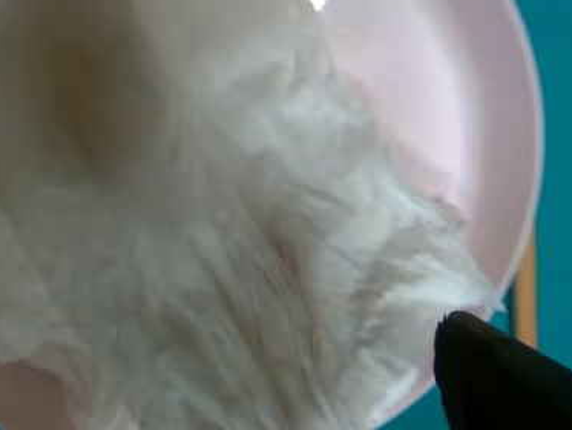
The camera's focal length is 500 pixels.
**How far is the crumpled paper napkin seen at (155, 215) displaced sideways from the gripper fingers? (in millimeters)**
left by 17

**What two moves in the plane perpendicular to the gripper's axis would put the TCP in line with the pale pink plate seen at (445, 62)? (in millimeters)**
right by 71, up by 31

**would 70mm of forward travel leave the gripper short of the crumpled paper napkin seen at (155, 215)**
No.

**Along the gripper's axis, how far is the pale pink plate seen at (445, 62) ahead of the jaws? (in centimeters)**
7.9

